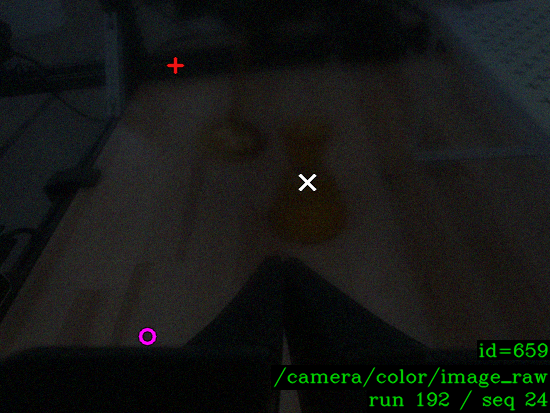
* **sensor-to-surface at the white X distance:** 30.3 centimetres
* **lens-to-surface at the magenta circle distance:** 25.7 centimetres
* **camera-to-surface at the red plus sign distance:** 57.4 centimetres
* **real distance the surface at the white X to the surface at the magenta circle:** 16.8 centimetres
